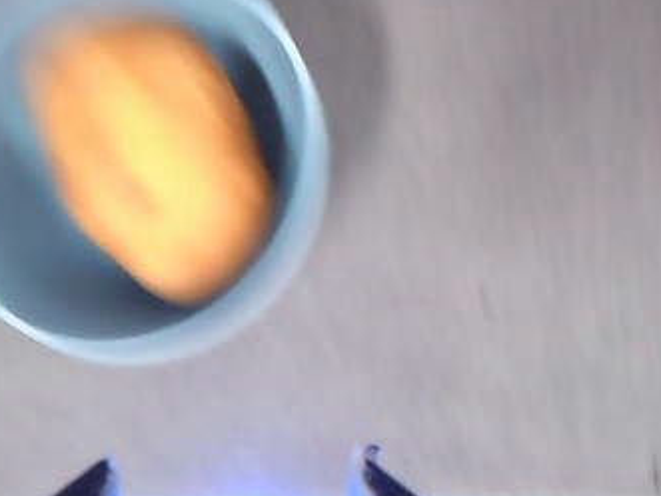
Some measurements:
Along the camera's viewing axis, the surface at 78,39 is 10.8 in out.
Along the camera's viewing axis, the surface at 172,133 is 10.1 in out.
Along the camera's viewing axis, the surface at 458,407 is 12.0 in out.
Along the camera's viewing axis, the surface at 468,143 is 12.0 in out.
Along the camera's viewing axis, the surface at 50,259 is 11.5 in out.
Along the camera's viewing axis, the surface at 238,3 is 10.2 in out.
